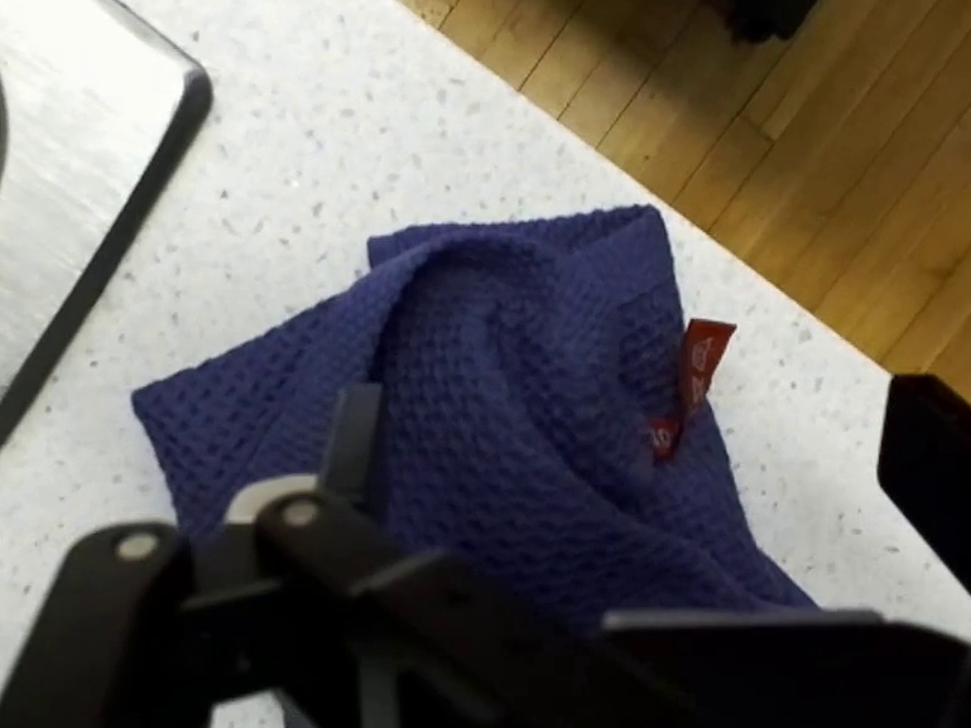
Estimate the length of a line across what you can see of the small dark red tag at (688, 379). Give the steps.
Actual size ≈ 3.6 cm
Edge pixels: (655, 456), (714, 322)
Apparent size = √((714 - 655)² + (456 - 322)²) = 146 px
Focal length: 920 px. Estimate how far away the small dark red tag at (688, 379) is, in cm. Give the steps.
Depth = focal length · actual size / apparent size = 920 · 3.6 / 146 = 22.7 cm
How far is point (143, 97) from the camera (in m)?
0.230
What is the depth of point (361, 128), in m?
0.239
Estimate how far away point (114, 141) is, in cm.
23.1
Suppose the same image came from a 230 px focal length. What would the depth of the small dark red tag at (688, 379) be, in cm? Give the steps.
Depth = focal length · actual size / apparent size = 230 · 3.6 / 146 = 5.7 cm
